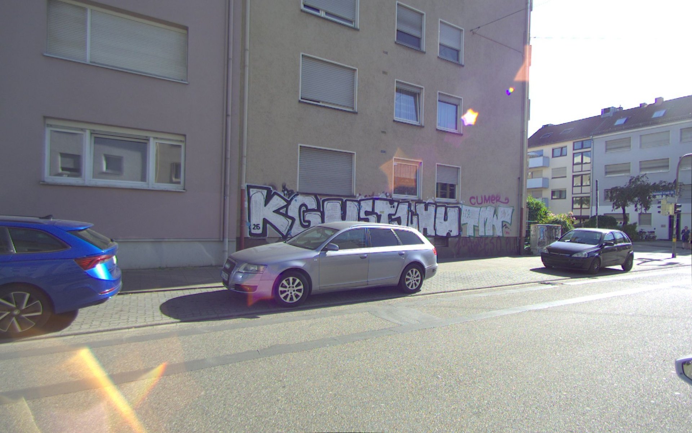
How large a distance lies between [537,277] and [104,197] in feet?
37.9

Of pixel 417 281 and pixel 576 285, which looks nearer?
pixel 417 281

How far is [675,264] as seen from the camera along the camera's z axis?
1415 centimetres

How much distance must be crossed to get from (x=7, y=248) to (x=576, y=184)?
53.5 m

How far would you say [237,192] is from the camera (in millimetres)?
10155

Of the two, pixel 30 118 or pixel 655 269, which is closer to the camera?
pixel 30 118

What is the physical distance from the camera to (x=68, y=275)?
4.75m

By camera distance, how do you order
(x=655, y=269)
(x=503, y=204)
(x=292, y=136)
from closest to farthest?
1. (x=292, y=136)
2. (x=655, y=269)
3. (x=503, y=204)

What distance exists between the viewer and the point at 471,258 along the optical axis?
536 inches

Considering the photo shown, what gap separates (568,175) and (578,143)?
4.70 m

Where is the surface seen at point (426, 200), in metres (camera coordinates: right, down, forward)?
(3.04, -0.69, 13.79)

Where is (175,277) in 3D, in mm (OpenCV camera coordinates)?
(-3869, 1256, 7946)

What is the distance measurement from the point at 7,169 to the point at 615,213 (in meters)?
52.0

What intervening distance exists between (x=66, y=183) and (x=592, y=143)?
51977 mm

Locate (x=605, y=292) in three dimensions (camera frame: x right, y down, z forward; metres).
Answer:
(5.73, 1.58, 7.92)

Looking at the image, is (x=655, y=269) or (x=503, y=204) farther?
(x=503, y=204)

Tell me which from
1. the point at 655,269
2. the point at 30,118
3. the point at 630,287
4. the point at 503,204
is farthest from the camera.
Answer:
the point at 503,204

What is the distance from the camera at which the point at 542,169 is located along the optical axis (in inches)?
1957

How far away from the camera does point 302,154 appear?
1126 cm

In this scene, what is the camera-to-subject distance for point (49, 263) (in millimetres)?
4659

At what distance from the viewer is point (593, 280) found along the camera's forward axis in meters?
9.64

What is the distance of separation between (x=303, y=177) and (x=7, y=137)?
6.99m

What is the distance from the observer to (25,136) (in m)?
7.79
